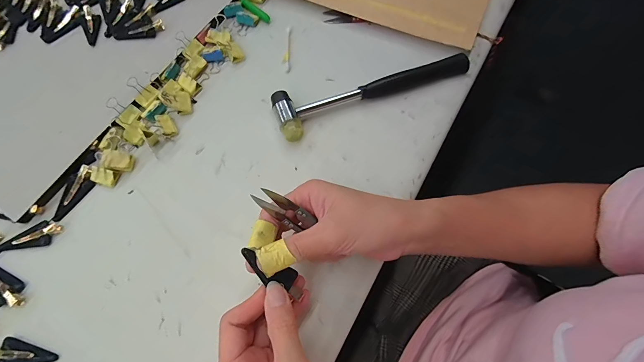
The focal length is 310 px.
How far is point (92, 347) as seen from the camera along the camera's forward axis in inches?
10.65

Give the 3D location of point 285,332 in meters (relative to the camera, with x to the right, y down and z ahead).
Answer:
(-0.025, 0.103, 0.213)

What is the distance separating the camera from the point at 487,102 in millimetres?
1471

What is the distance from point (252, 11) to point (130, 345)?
41.3 centimetres

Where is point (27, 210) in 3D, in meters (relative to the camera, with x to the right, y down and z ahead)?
(-0.300, 0.029, 0.303)

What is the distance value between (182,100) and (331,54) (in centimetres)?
19.3

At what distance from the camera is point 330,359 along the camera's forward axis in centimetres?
26.7

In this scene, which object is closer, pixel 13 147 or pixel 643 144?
pixel 13 147

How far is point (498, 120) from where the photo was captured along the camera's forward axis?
1493 mm

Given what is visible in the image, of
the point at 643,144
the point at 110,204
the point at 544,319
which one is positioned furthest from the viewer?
the point at 643,144

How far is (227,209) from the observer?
0.322 metres

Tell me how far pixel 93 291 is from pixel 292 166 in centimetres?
22.6

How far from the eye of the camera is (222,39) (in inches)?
15.40

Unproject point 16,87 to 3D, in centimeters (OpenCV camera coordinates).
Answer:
(-35.9, -10.9, 34.6)

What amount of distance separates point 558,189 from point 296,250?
0.867 ft

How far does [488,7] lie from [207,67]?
15.21 inches

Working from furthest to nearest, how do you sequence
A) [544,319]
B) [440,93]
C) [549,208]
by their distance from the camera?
[440,93]
[549,208]
[544,319]

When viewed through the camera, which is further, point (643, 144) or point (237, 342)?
point (643, 144)

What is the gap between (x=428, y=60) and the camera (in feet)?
1.283

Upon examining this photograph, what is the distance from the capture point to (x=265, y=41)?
1.338 feet

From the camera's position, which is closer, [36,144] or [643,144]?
[36,144]

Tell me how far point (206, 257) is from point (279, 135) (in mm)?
150

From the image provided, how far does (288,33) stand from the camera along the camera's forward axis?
1.335 ft
